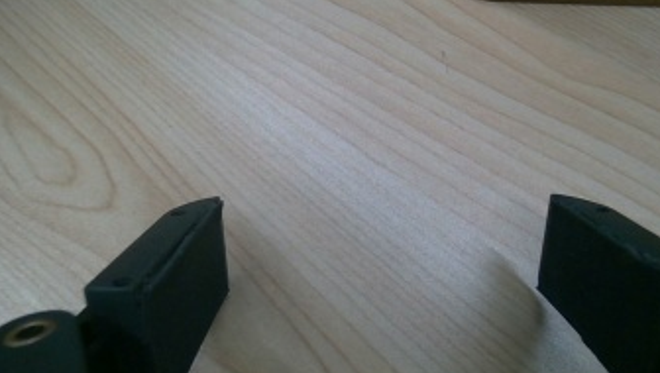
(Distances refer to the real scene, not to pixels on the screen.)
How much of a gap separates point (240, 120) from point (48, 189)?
0.05m

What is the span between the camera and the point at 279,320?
101mm

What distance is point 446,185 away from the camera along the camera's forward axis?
118mm

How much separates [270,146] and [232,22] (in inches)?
2.03

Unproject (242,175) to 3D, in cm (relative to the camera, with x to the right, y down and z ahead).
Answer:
(-2.4, -0.3, 11.8)

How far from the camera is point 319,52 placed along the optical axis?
5.52 inches

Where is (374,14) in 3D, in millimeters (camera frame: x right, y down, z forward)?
(16, -60, 149)

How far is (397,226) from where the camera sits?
112 mm

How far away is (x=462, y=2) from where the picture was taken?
0.15 metres

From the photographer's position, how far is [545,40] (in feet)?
0.48

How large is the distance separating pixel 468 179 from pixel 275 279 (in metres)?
0.06

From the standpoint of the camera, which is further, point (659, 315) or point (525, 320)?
point (525, 320)

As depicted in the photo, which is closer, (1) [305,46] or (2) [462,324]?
(2) [462,324]

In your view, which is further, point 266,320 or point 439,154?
point 439,154

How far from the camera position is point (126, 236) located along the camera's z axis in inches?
4.31

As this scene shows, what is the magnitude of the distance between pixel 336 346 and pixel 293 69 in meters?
0.08

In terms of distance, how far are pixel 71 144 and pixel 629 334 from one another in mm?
136

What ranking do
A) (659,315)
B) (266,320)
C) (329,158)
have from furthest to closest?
(329,158) → (266,320) → (659,315)

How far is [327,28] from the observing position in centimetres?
14.5

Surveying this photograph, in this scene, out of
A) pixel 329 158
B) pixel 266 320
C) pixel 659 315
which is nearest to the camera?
pixel 659 315

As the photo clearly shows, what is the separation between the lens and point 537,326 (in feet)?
0.33

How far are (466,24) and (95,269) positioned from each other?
13.7cm

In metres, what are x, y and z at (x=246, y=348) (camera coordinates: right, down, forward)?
(-0.019, 0.037, 0.098)
